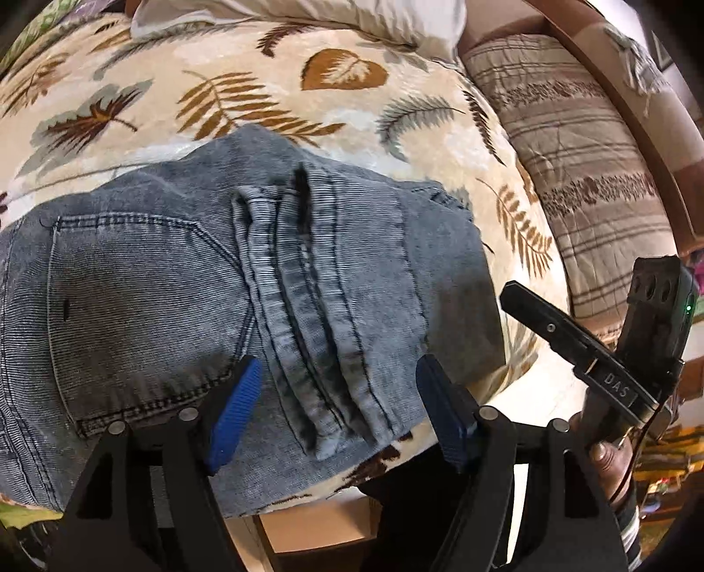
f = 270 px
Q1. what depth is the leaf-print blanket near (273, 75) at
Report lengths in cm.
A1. Roughly 23.1 cm from the viewpoint.

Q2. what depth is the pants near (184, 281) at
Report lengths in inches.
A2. Somewhere near 5.2 in.

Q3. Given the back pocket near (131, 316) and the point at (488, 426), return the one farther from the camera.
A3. The back pocket near (131, 316), by depth.

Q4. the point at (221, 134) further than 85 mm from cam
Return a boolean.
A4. true

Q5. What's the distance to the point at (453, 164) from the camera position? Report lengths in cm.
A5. 29.2 cm, roughly.

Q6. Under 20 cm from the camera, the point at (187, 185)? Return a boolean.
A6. true

